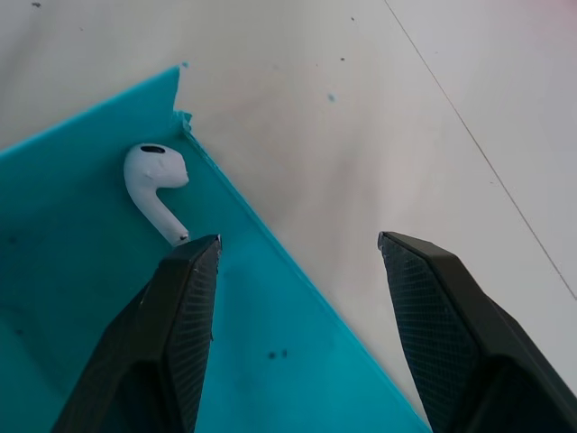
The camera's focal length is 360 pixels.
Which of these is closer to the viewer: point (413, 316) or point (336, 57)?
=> point (413, 316)
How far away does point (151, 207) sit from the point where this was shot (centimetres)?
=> around 11.1 cm
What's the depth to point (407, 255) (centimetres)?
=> around 8.3 cm
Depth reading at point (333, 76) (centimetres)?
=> around 17.9 cm
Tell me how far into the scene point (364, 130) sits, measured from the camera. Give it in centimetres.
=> around 17.5 cm
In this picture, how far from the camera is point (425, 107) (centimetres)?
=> around 19.3 cm
